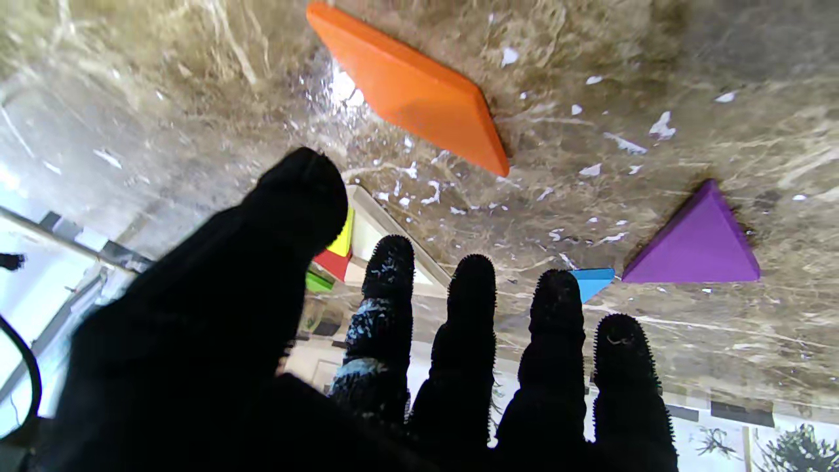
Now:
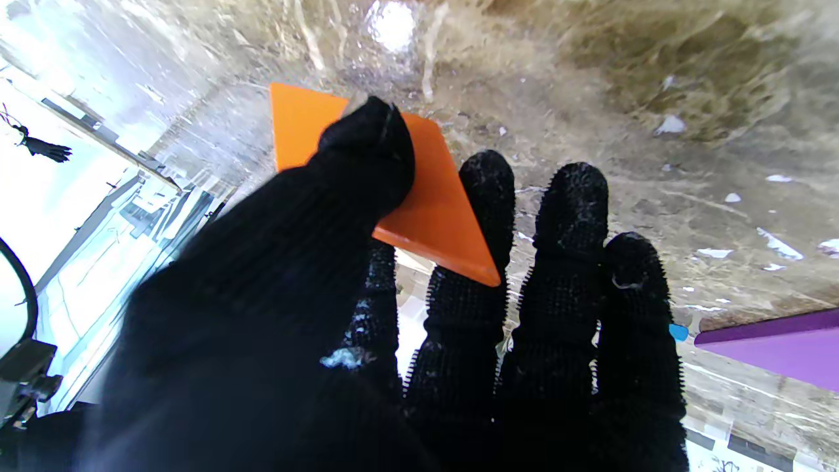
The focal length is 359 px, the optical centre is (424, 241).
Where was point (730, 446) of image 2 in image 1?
[713, 413]
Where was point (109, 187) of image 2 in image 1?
[68, 291]
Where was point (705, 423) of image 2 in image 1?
[686, 396]
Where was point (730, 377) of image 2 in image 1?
[671, 317]
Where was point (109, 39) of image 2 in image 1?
[67, 105]
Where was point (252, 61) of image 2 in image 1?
[196, 92]
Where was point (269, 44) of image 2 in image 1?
[207, 70]
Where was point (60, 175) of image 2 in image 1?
[13, 286]
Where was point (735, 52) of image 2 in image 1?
out of view
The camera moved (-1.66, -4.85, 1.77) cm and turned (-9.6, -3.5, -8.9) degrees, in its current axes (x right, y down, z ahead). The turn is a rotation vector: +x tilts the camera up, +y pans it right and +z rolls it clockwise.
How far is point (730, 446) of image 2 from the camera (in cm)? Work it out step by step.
In image 1: (713, 413)
Lens distortion: small
With the camera's turn undone = (713, 413) rotated by (9.6, 3.5, 8.9) degrees = (702, 392)
Shift in y = 392 - 446 = -54 px
Pixels from centre = 392 - 241 = 151 px
Depth = (focal length × move down - pixels from centre × move ahead) / shift = (359 × (-4.85) - 151 × 1.77) / (-54) = (-1741.15 - 267.27) / (-54) = -2008.42 / (-54) = 37.2 cm
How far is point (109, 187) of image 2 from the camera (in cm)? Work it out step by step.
In image 1: (68, 291)
Lens distortion: small
With the camera's turn undone = (68, 291) rotated by (9.6, 3.5, 8.9) degrees = (109, 179)
Shift in y = 179 - 187 = -8 px, too small to triangulate
Depth ≈ 290.4 cm
